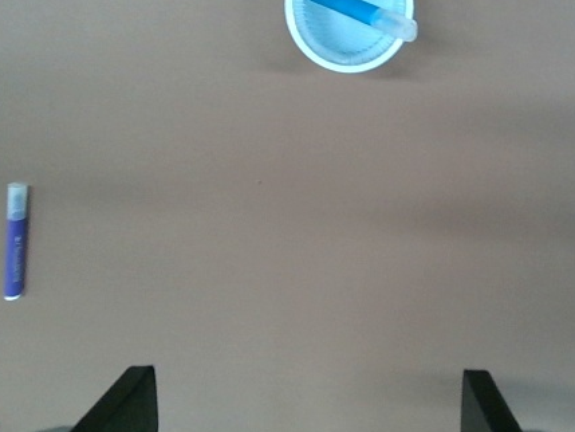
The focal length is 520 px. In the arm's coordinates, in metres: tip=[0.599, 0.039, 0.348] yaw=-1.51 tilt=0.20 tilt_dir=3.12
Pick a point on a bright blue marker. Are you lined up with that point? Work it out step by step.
Bright blue marker: pixel (374, 16)
Spot straight below the gripper: (339, 142)
Gap right in the picture ≈ 0.029 m
Gap up in the picture ≈ 0.111 m
Picture right, in the arm's axes = (cos(yaw), sin(yaw)) = (cos(-1.51), sin(-1.51)) = (0.061, -0.998)
Picture up, in the arm's axes = (-sin(yaw), cos(yaw)) = (0.998, 0.061)
Move = gap right × picture right + gap up × picture up = 0.029 × (0.061, -0.998) + 0.111 × (0.998, 0.061) = (0.113, -0.022) m
New position = tip + move = (0.599, 0.039) + (0.113, -0.022) = (0.712, 0.017) m
Distance to move = √(0.113² + (-0.022)²) = 0.115 m
Lined up (within 0.02 m)? 0.115 ≥ 0.02, so no
